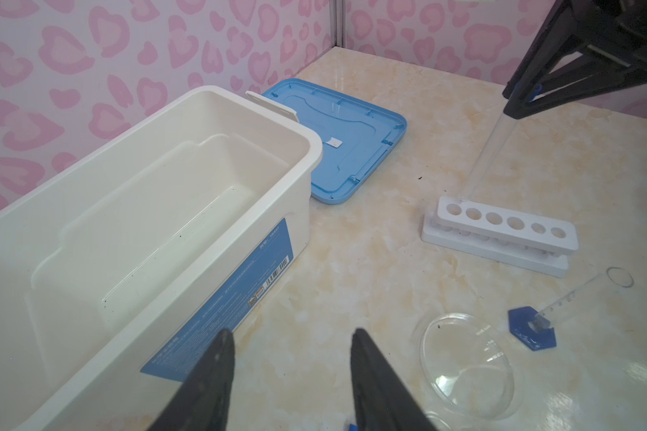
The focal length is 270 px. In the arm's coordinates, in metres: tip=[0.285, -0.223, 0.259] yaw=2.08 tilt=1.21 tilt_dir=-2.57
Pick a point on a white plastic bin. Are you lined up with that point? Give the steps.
White plastic bin: at (84, 274)
Spot straight below the gripper: (324, 417)
Gap right in the picture ≈ -0.305 m
Gap up in the picture ≈ 0.143 m
Picture right, in the arm's axes = (cos(yaw), sin(yaw)) = (cos(2.08), sin(2.08)) = (-0.487, 0.873)
Picture up, in the arm's axes = (-sin(yaw), cos(yaw)) = (-0.873, -0.487)
Move = gap right × picture right + gap up × picture up = -0.305 × (-0.487, 0.873) + 0.143 × (-0.873, -0.487) = (0.024, -0.336) m
New position = tip + move = (0.285, -0.223) + (0.024, -0.336) = (0.309, -0.559) m
Length of the move = √(0.024² + (-0.336)²) = 0.337 m
Lined up (within 0.02 m)? 0.337 ≥ 0.02, so no
